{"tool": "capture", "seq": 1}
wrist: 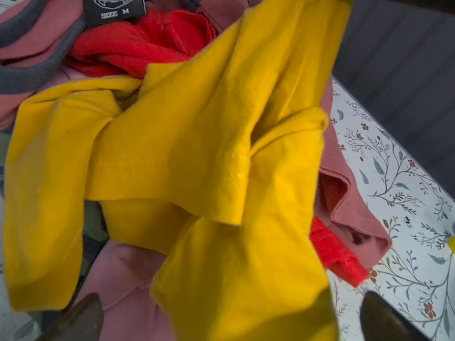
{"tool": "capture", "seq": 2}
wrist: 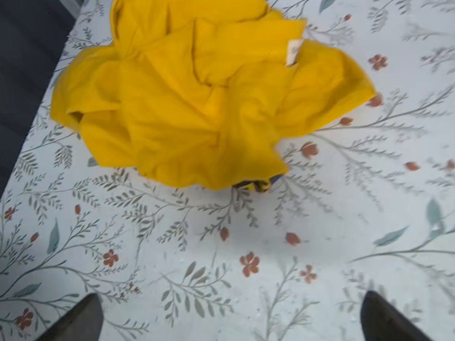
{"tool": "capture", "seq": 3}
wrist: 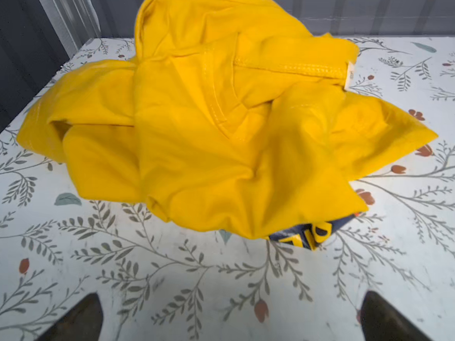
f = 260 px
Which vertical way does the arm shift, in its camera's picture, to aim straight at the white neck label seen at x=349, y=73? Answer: Up.
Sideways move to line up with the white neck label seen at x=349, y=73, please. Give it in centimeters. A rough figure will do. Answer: Right by 8 centimeters.
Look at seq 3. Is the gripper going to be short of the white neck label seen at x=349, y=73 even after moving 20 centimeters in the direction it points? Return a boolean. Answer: False
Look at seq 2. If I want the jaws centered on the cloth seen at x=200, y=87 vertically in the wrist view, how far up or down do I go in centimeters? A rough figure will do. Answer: Up by 4 centimeters.
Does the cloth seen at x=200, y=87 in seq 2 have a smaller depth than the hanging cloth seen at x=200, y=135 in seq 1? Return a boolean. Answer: False
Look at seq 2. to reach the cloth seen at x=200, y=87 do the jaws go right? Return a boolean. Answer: False
